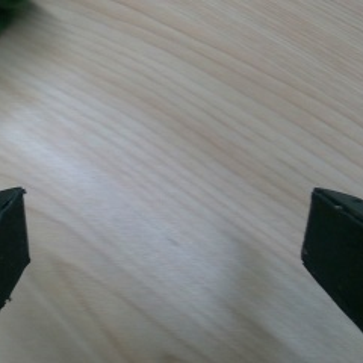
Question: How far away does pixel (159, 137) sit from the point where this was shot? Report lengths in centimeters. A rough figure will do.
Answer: 14 cm

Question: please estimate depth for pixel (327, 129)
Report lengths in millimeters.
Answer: 153 mm

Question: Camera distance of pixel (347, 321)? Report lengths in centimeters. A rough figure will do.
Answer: 12 cm

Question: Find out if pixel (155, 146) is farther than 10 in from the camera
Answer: no

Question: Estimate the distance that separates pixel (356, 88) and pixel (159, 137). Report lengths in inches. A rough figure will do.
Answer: 4 in

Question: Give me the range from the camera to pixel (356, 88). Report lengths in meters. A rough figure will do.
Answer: 0.16 m

